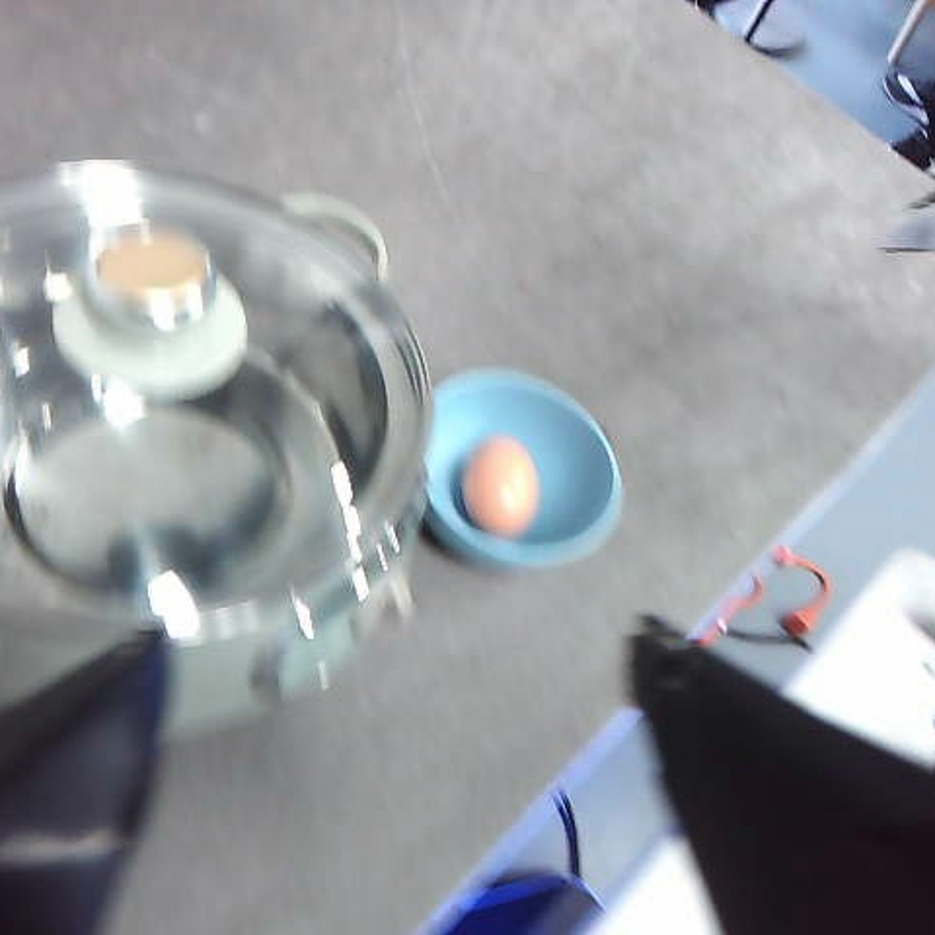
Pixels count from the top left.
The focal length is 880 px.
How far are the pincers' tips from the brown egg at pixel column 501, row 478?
363 mm

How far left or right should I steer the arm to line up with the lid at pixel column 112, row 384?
left by 109 mm

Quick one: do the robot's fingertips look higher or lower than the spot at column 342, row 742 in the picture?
higher

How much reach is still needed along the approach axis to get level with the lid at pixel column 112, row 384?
207 mm

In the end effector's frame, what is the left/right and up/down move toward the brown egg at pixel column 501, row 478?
right by 55 mm; down by 105 mm

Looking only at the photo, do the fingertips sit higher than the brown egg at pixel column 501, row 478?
no

